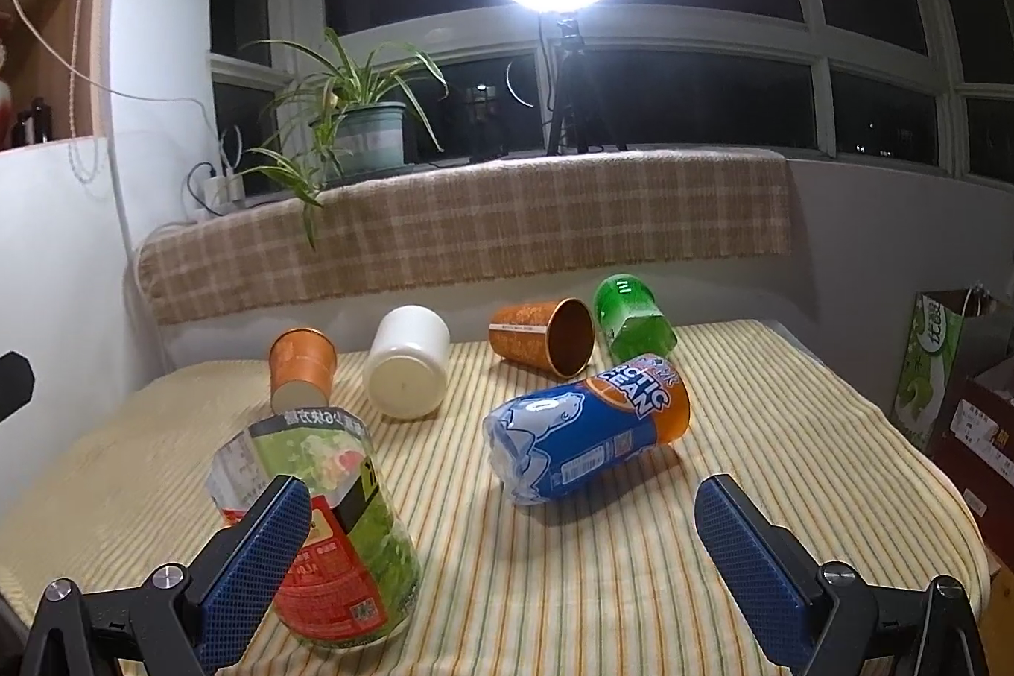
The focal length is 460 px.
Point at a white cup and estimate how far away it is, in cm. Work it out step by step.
Position in the image: (410, 349)
Edges: (367, 358), (446, 365)
Size in pixels = √((446 - 367)² + (365 - 358)²) = 79 px
Real size ≈ 6.3 cm
Distance = focal length · real size / size in pixels = 460 · 6.3 / 79 = 36.7 cm
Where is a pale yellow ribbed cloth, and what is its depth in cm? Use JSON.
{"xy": [576, 645], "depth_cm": 17.4}
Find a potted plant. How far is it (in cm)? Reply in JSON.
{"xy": [356, 127], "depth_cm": 57.1}
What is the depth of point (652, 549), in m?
0.22
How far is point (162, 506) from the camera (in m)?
0.28
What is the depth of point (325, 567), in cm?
15.7
